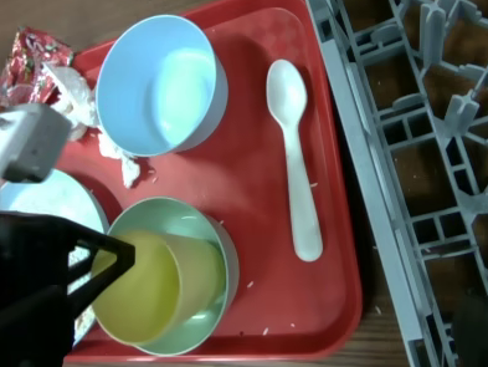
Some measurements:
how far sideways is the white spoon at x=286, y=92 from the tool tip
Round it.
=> 2 cm right
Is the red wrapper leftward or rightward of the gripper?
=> left
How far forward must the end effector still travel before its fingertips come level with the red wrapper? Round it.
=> about 34 cm
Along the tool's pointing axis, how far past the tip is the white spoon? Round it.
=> about 25 cm
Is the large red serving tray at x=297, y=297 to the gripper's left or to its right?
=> right
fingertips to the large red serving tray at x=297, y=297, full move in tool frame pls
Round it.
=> 3 cm right / 16 cm down / 17 cm forward
